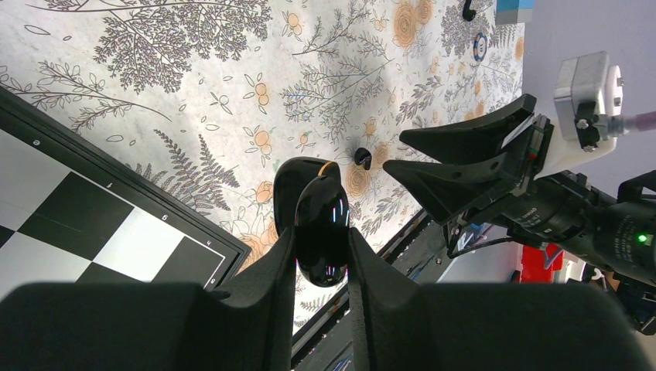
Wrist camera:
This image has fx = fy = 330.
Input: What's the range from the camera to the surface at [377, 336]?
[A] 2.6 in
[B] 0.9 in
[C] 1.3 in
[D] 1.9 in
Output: A
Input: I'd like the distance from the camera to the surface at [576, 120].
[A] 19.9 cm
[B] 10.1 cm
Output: A
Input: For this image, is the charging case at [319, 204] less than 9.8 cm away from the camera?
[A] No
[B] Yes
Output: A
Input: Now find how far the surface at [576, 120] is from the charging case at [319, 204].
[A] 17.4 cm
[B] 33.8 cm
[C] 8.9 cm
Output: A
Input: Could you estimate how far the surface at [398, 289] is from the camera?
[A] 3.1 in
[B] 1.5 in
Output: A
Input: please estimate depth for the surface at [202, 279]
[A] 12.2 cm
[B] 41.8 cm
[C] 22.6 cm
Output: C
